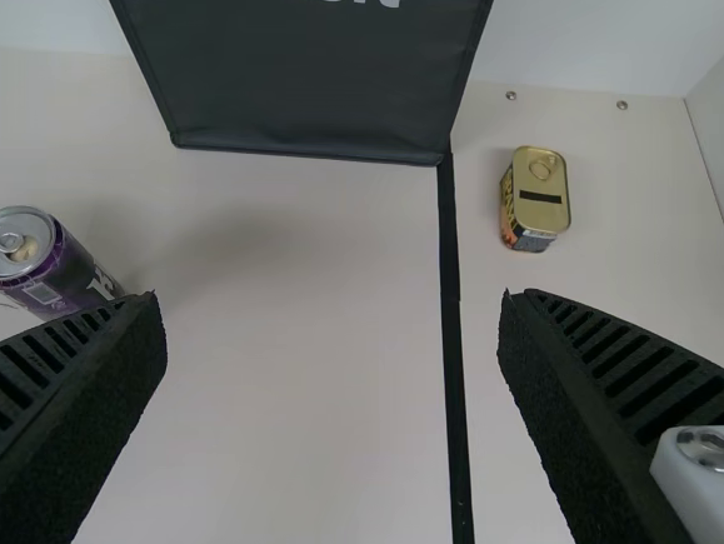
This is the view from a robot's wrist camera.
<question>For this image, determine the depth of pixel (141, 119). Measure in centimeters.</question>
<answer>54.5 centimeters</answer>
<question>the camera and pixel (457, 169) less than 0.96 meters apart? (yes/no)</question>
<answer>Yes</answer>
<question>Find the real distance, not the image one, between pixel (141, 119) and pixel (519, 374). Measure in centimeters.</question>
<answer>55.6 centimeters</answer>
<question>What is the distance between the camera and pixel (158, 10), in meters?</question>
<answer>0.385 meters</answer>
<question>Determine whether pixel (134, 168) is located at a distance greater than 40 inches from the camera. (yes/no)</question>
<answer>No</answer>
